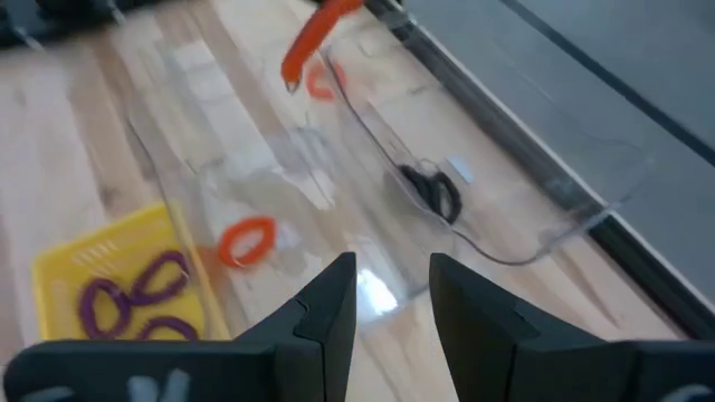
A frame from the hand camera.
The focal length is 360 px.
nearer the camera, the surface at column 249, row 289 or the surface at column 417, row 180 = the surface at column 249, row 289
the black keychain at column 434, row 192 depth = 0.361m
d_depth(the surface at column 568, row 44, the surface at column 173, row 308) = 1.477m
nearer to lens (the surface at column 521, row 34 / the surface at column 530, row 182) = the surface at column 530, row 182
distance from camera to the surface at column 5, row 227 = 0.348m
